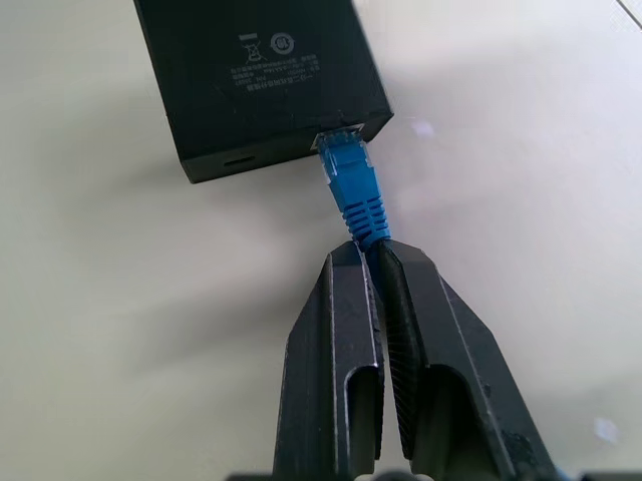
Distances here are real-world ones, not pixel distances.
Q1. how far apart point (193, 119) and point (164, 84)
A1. Approximately 0.4in

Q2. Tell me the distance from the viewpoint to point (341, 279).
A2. Approximately 3.0in

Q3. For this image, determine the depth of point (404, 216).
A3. Approximately 4.6in

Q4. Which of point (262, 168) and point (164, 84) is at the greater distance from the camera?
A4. Point (262, 168)

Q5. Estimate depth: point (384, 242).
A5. Approximately 3.6in

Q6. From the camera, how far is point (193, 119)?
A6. Approximately 3.7in

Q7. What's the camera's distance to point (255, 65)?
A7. Approximately 3.9in

